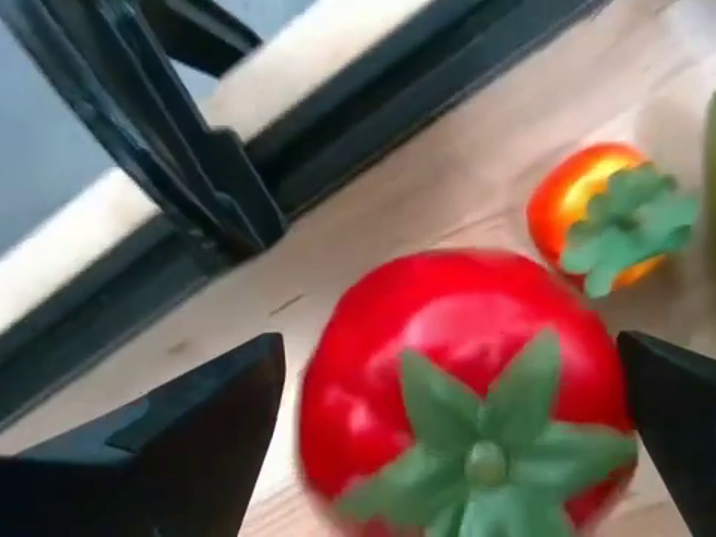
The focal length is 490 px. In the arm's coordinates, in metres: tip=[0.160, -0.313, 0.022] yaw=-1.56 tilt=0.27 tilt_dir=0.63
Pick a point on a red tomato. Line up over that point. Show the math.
Red tomato: at (466, 390)
Going straight down, the gripper lands at: (458, 353)
Error right in the picture ≈ 0.003 m
Error up in the picture ≈ 0.001 m
Picture right, in the arm's axes = (cos(yaw), sin(yaw)) = (cos(-1.56), sin(-1.56)) = (0.011, -1.000)
Picture up, in the arm's axes = (-sin(yaw), cos(yaw)) = (1.000, 0.011)
Move = error right × picture right + error up × picture up = 0.003 × (0.011, -1.000) + 0.001 × (1.000, 0.011) = (0.001, -0.003) m
Goal = tip + move = (0.160, -0.313) + (0.001, -0.003) = (0.161, -0.316) m
Distance to move = √(0.001² + (-0.003)²) = 0.003 m
Already lined up (within 0.02 m)? 0.003 < 0.02, so yes
